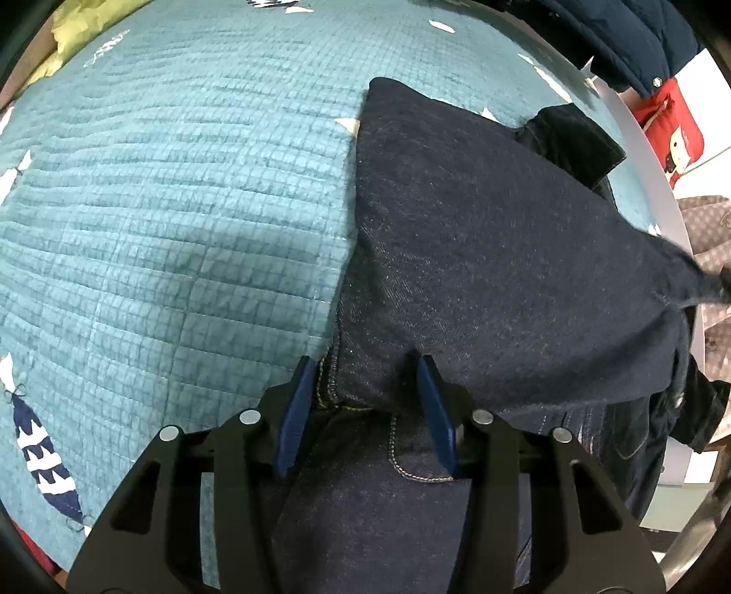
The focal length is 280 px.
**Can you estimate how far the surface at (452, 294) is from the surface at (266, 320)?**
9.3 cm

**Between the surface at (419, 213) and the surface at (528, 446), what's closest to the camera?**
The surface at (528, 446)

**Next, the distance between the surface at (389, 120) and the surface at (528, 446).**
18.9 cm

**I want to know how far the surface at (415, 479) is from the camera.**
12.0 cm

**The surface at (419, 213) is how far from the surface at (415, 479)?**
14.1 cm

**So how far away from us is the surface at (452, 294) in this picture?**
13.6 cm

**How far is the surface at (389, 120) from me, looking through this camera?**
15.8 cm

